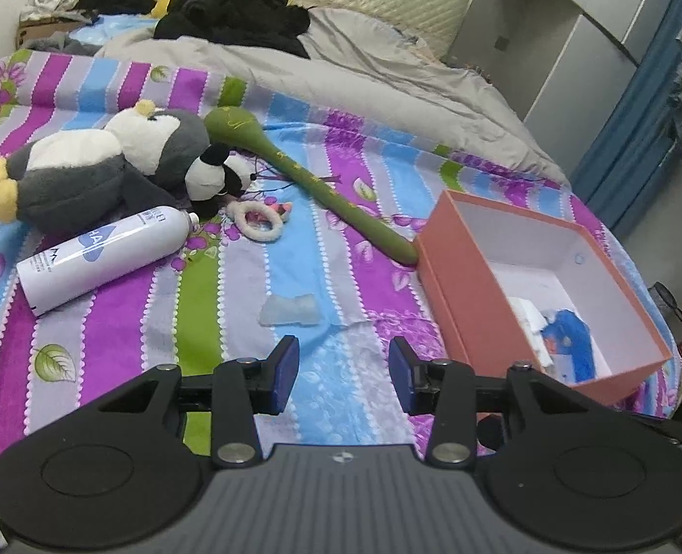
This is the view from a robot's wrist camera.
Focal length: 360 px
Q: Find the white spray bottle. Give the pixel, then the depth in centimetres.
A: x=102, y=259, 32.5 centimetres
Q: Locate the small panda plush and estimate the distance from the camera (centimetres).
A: x=212, y=174, 43.1 centimetres
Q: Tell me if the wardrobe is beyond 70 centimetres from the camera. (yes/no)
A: Yes
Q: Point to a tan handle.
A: This photo doesn't show any tan handle.
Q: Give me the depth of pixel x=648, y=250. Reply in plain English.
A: Somewhere near 183.4 centimetres.
